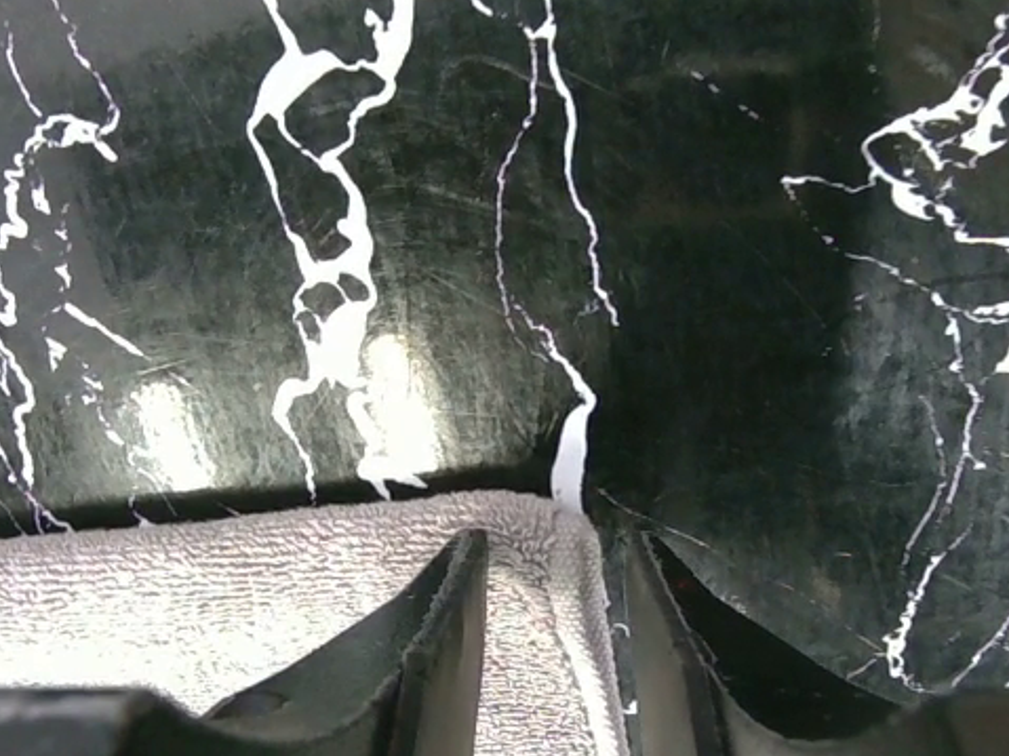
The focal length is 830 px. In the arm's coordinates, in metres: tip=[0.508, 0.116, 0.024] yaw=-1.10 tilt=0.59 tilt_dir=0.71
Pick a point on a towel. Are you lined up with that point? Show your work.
Towel: at (180, 609)
Going straight down, the gripper lands at: (561, 536)
Error right in the image ≈ -0.080 m
Error up in the image ≈ -0.020 m
Image right, in the arm's axes = (cos(yaw), sin(yaw)) = (cos(-1.10), sin(-1.10)) = (0.454, -0.891)
Image up, in the arm's axes = (-sin(yaw), cos(yaw)) = (0.891, 0.454)
Move = error right × image right + error up × image up = -0.080 × (0.454, -0.891) + (-0.020) × (0.891, 0.454) = (-0.054, 0.062) m
New position = tip + move = (0.508, 0.116) + (-0.054, 0.062) = (0.454, 0.178) m
Length of the move = √((-0.054)² + 0.062²) = 0.082 m
Lined up (within 0.02 m)? 0.082 ≥ 0.02, so no
